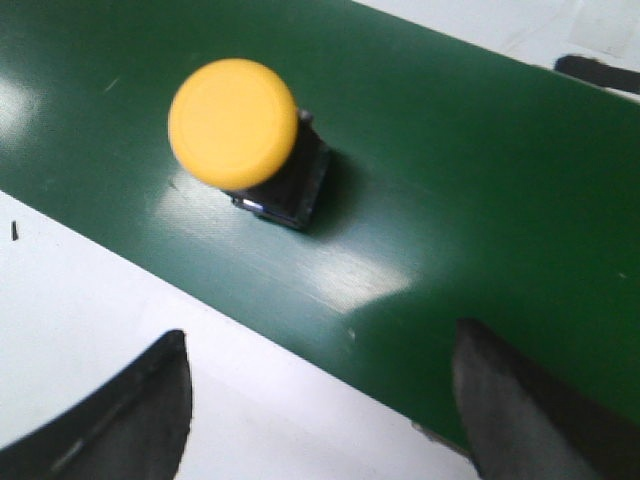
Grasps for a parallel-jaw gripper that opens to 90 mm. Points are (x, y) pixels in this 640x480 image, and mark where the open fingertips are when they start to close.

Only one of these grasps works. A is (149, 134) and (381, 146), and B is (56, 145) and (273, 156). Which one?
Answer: A

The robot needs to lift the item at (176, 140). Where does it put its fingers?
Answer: [[195, 215], [326, 88]]

